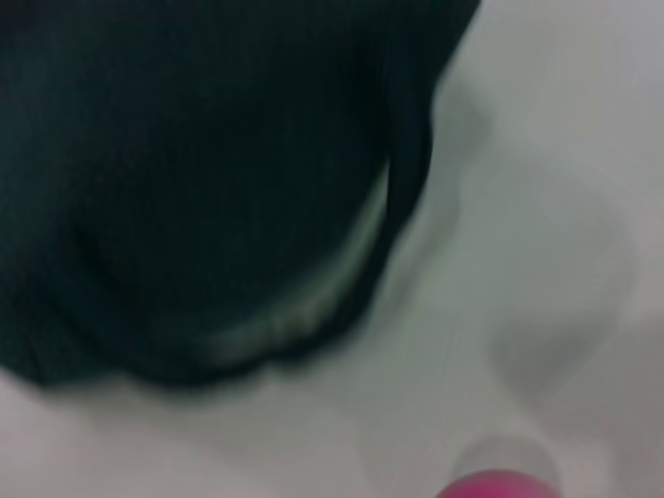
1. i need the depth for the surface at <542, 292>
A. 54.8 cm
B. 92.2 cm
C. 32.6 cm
C
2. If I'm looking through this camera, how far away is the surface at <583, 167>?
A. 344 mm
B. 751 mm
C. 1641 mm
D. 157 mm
A
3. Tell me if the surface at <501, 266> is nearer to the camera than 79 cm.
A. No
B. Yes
B
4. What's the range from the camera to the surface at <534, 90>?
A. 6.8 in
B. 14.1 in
B
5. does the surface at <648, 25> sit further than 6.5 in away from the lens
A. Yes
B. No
A
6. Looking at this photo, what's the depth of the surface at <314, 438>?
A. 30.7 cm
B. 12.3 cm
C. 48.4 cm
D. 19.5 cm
A
